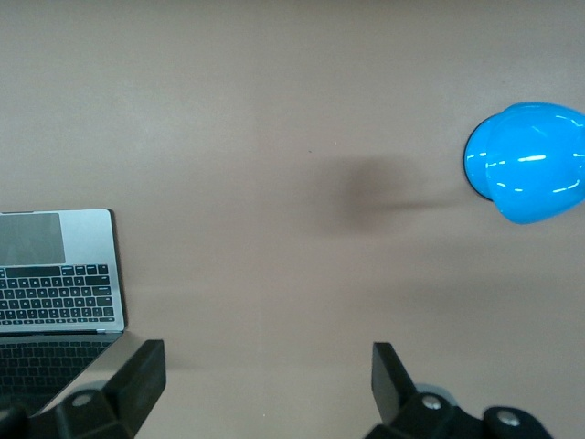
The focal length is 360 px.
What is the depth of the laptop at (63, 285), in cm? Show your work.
Real size: about 27.2 cm
Edges: (63, 210), (63, 389)
Size in pixels = 389 - 210 = 179 px
Depth = focal length * real size / size in pixels = 360 * 27.2 / 179 = 54.7 cm
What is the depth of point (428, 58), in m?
0.536
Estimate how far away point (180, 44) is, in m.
0.539
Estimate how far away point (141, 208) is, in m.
0.576
